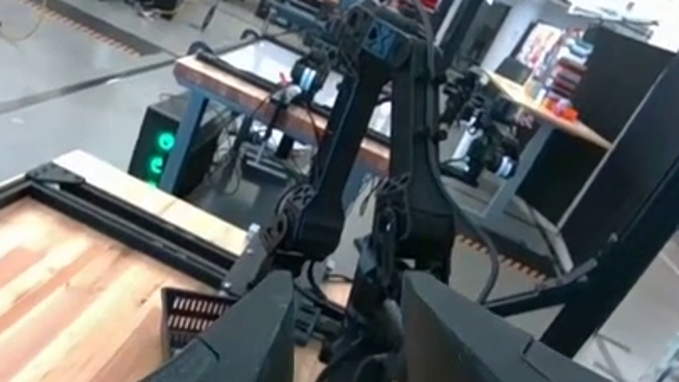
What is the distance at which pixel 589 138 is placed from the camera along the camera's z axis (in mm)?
3734

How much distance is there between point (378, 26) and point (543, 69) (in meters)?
4.013

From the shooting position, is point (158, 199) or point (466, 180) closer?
point (158, 199)

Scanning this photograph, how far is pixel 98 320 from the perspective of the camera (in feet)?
1.941

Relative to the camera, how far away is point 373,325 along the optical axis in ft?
1.821

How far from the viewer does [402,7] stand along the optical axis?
0.674 m

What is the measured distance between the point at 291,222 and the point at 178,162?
4.129ft

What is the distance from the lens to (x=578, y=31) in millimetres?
4363

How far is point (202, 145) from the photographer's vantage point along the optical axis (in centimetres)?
222.2

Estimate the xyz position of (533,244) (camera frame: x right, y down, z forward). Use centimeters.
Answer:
(149.4, 41.9, 430.5)

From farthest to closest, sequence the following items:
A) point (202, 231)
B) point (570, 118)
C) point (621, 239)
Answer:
point (570, 118) → point (202, 231) → point (621, 239)

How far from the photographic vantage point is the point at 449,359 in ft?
0.262

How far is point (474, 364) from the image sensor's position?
0.235 feet

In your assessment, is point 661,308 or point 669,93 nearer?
point 669,93

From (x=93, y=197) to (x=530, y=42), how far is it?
4.686 metres

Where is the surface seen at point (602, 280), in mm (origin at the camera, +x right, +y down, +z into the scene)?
(310, 106, 660)

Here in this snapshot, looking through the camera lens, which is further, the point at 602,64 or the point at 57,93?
the point at 602,64

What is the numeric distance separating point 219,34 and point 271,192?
3.376 meters

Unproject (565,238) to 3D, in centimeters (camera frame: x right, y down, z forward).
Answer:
(171.3, 36.1, 424.8)

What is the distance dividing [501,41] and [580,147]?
1.331 m

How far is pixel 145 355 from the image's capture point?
57.8 centimetres

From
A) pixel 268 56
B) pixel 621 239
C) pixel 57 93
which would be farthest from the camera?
pixel 57 93

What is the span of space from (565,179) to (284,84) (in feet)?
10.005
